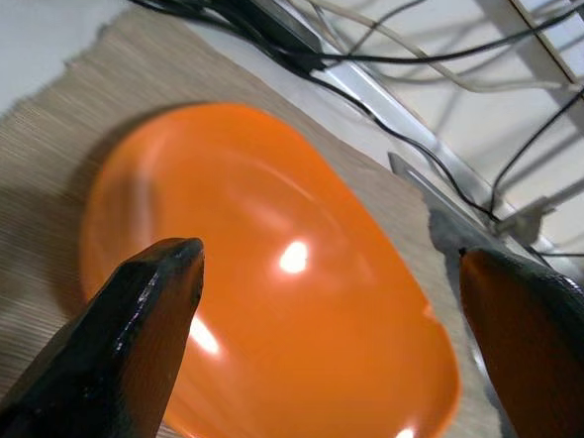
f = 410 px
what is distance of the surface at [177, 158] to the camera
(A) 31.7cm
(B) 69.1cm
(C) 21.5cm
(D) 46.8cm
C
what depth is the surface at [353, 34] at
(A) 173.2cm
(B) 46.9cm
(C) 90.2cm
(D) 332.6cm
B
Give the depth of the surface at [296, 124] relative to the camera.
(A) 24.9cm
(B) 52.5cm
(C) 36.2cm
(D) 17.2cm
C
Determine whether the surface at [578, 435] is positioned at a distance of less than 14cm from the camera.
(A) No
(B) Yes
B
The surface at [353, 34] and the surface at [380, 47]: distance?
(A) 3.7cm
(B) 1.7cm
A
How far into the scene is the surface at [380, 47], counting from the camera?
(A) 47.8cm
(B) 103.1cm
A
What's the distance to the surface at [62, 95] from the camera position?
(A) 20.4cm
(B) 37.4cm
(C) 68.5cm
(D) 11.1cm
A
